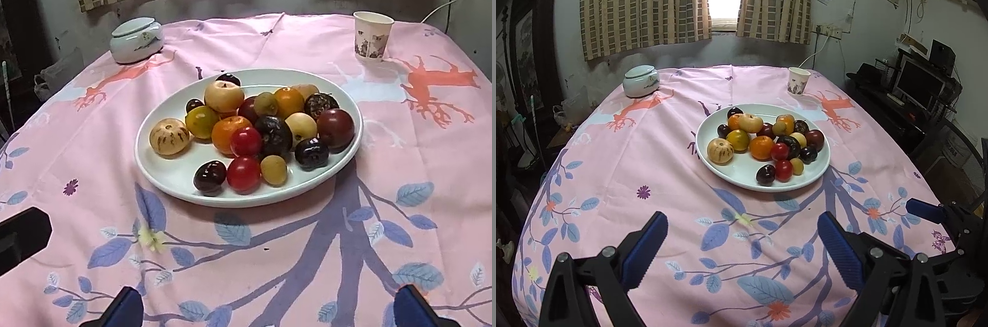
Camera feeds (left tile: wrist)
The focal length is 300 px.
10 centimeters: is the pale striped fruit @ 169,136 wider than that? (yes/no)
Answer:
No
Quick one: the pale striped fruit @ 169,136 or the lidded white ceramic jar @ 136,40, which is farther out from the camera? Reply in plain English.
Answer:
Of the lidded white ceramic jar @ 136,40 and the pale striped fruit @ 169,136, the more remote from the camera is the lidded white ceramic jar.
